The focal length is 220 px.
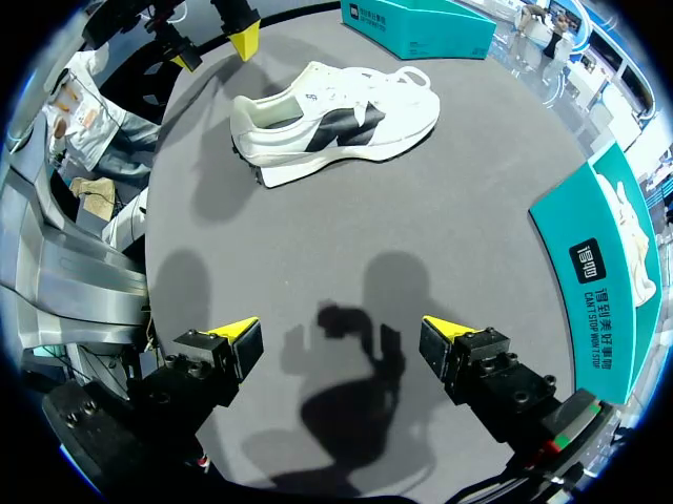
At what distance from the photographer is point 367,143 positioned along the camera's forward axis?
0.261m

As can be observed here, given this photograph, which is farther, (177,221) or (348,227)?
(177,221)

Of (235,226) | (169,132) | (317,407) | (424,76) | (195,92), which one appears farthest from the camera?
(195,92)

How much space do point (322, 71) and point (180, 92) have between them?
0.599m

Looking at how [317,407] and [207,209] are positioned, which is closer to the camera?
[317,407]

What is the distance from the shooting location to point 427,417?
0.616 feet

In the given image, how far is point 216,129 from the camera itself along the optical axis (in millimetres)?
346

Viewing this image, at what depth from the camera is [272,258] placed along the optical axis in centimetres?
26.1

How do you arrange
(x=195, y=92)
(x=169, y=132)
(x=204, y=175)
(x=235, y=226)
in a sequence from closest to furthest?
(x=235, y=226) < (x=204, y=175) < (x=169, y=132) < (x=195, y=92)

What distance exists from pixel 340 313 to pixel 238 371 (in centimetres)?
16.6

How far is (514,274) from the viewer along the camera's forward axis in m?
0.225

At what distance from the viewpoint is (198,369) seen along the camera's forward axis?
0.183 ft

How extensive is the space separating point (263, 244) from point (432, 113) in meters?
0.292

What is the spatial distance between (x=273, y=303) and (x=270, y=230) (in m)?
0.092

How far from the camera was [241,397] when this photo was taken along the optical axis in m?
0.212

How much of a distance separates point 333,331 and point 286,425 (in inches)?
5.72

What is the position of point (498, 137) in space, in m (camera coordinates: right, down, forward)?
(0.276, -0.184, 0.287)

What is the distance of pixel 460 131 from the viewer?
0.294m

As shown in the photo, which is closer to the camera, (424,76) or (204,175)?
(204,175)

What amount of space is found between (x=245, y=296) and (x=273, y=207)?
12.0 cm

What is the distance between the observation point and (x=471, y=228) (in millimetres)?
249

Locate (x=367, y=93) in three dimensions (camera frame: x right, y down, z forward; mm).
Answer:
(31, -174, 219)

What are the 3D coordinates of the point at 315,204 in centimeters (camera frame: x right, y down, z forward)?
(-3.2, -4.7, 27.7)
